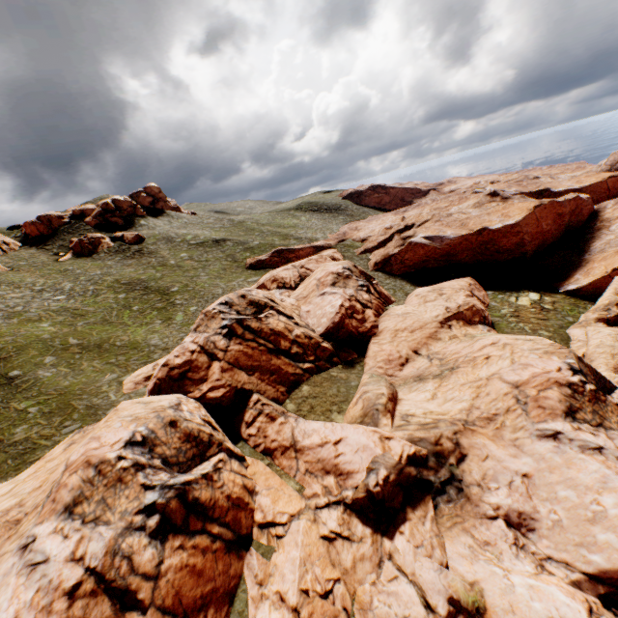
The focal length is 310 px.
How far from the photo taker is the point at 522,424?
19781 mm

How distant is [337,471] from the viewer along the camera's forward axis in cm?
2027

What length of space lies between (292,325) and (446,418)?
16462mm

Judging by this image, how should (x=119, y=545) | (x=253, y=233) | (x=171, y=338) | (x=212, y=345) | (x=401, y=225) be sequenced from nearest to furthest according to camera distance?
(x=119, y=545), (x=212, y=345), (x=171, y=338), (x=401, y=225), (x=253, y=233)

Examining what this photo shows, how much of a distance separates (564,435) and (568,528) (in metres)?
4.79

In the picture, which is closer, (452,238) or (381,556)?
(381,556)

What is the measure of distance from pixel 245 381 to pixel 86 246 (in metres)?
51.0

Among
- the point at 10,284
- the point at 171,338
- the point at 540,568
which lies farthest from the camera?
the point at 10,284

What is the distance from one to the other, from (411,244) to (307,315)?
74.1 feet

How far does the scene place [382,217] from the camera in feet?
242

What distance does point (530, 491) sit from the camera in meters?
17.3

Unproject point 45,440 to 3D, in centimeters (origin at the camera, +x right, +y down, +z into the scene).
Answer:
(-1996, 1000, 2344)

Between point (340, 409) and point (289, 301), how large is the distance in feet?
56.9

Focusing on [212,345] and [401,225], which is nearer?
[212,345]

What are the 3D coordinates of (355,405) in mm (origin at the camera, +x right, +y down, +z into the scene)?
(3832, 7861, 25281)

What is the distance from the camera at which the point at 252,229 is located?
73.4 metres

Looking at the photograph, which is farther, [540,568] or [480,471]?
[480,471]

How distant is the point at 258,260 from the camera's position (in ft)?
182

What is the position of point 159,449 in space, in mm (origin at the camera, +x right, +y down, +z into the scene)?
(-8585, 8085, 17781)

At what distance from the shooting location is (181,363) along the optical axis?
85.6 feet

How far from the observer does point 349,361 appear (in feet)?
105

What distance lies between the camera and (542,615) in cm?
1330

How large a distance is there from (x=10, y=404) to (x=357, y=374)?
3023 cm
